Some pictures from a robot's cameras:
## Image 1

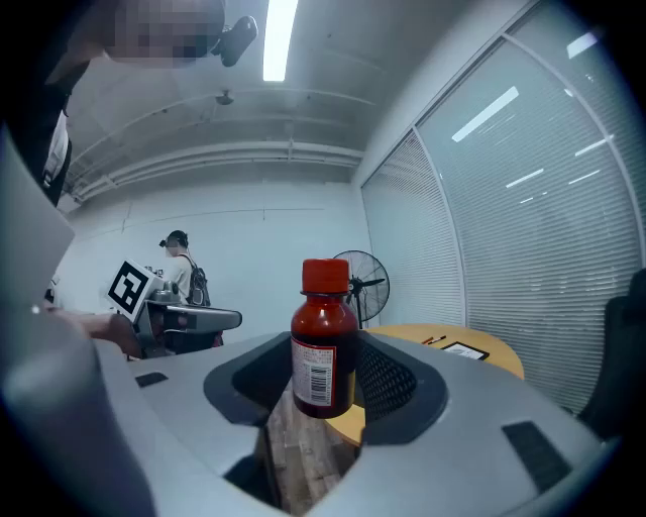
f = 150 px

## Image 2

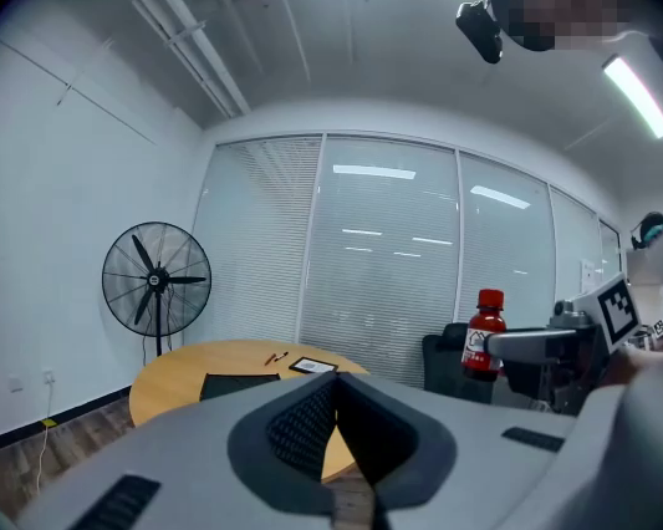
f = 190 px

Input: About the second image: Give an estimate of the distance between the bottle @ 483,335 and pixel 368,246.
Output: Around 3.7 feet, point to point.
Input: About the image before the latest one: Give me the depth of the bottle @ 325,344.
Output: Depth: 0.3 feet.
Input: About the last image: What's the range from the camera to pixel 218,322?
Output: It's roughly 4.4 feet from the lens.
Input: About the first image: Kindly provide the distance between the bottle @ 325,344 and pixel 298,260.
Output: 6.1 feet
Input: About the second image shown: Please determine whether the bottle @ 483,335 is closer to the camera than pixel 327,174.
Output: yes
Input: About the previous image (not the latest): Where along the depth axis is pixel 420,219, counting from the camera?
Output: 3.8 feet, roughly.
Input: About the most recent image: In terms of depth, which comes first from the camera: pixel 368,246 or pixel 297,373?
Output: Pixel 297,373, it seems.
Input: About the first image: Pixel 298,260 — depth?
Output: 6.3 feet, roughly.
